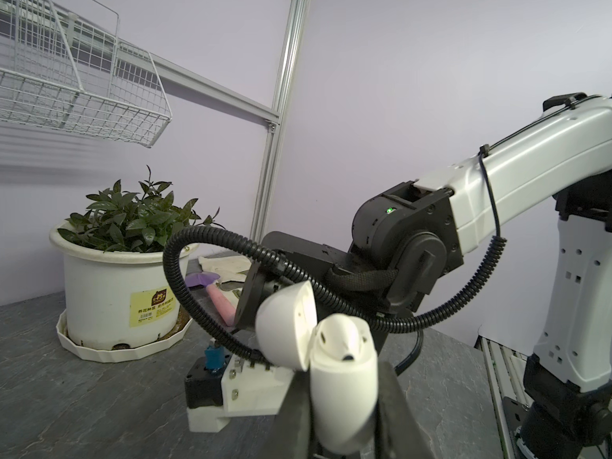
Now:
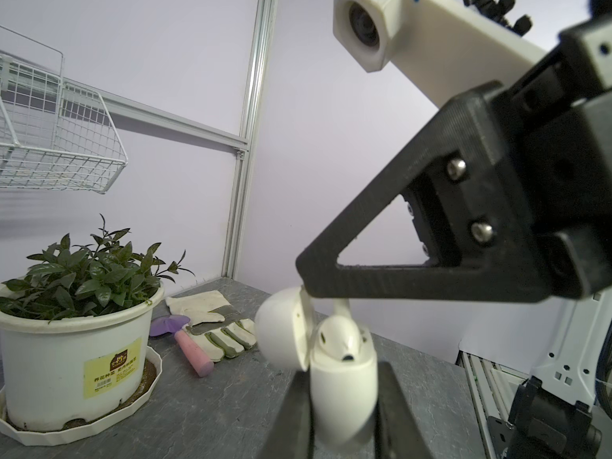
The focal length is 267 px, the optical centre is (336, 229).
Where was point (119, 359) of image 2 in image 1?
[159, 296]
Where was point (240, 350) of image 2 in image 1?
hidden
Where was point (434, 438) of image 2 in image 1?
[447, 408]
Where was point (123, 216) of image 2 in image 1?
[165, 171]
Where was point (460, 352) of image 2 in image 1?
[479, 337]
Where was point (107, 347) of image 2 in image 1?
[150, 283]
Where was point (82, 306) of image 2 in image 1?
[130, 243]
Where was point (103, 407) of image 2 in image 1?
[145, 337]
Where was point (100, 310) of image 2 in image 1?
[145, 248]
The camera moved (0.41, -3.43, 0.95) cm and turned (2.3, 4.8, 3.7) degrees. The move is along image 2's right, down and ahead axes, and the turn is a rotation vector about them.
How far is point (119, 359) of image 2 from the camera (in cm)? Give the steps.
Same point in image 1: (159, 296)
Lens distortion: small, but non-square pixels can throw off triangulation
Depth by eye ≈ 33.3 cm
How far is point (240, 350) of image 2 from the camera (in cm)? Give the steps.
Same point in image 1: hidden, so can't triangulate
Depth by eye ≈ 49.6 cm
